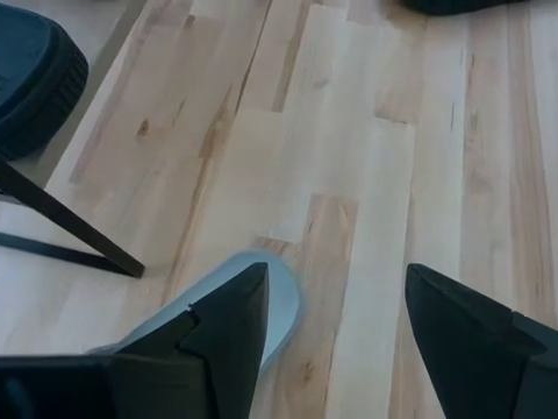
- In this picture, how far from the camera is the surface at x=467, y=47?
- 0.390 m
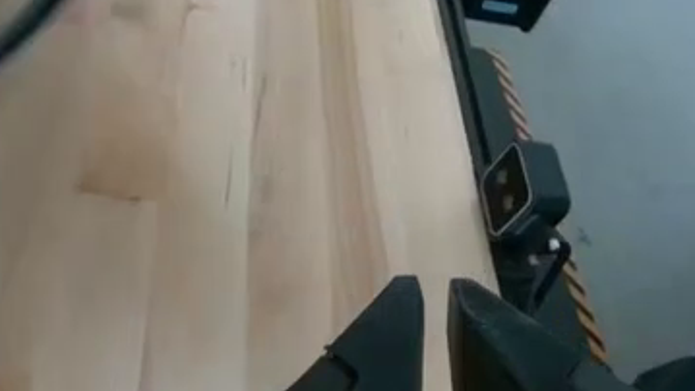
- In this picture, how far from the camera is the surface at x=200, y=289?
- 0.312 m
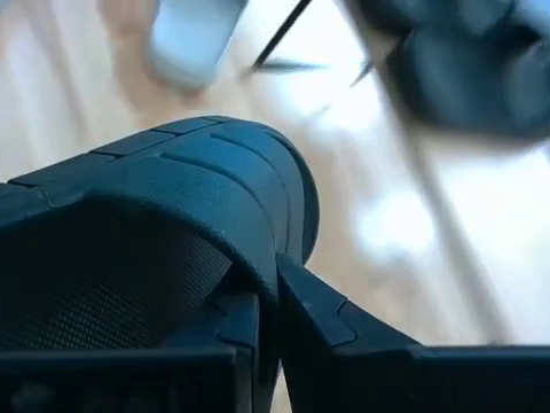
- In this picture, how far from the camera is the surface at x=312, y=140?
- 0.452 m
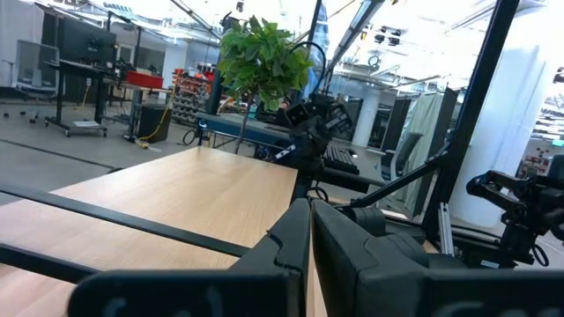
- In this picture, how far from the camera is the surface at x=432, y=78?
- 4.191 m
